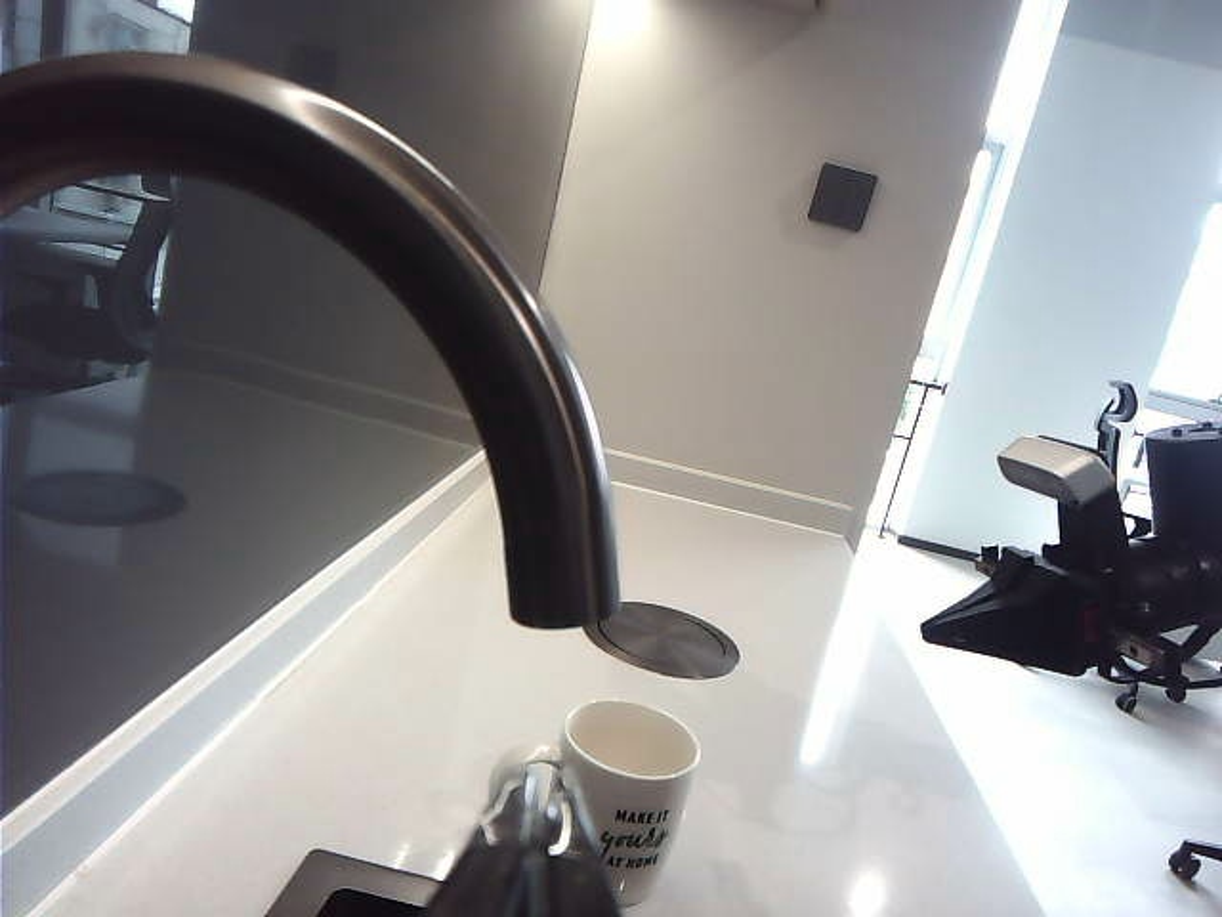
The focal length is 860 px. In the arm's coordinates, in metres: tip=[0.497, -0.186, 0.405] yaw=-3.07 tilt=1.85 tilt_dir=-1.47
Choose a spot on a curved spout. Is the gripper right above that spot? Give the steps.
Curved spout: at (382, 249)
Where the gripper would land: below the image
Gap right in the image: about -0.044 m
Gap up in the image: about 0.084 m
Image right, in the arm's axes = (cos(yaw), sin(yaw)) = (cos(-3.07), sin(-3.07)) = (-0.997, -0.072)
Image up, in the arm's axes = (-sin(yaw), cos(yaw)) = (0.072, -0.997)
Move = gap right * image right + gap up * image up = -0.044 * (-0.997, -0.072) + 0.084 * (0.072, -0.997) = (0.050, -0.081) m
New position = tip + move = (0.497, -0.186) + (0.050, -0.081) = (0.547, -0.267) m
Distance to move = sqrt(0.050^2 + (-0.081)^2) = 0.095 m
Lined up (within 0.02 m)? 0.095 >= 0.02, so no
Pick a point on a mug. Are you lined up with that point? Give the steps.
Mug: at (629, 793)
Where the gripper would land: below the image
Gap right in the image: about 0.039 m
Gap up in the image: about 0.363 m
Image right, in the arm's axes = (cos(yaw), sin(yaw)) = (cos(-3.07), sin(-3.07)) = (-0.997, -0.072)
Image up, in the arm's axes = (-sin(yaw), cos(yaw)) = (0.072, -0.997)
Move = gap right * image right + gap up * image up = 0.039 * (-0.997, -0.072) + 0.363 * (0.072, -0.997) = (-0.013, -0.365) m
New position = tip + move = (0.497, -0.186) + (-0.013, -0.365) = (0.484, -0.551) m
Distance to move = sqrt((-0.013)^2 + (-0.365)^2) = 0.365 m
Lined up (within 0.02 m)? 0.365 >= 0.02, so no
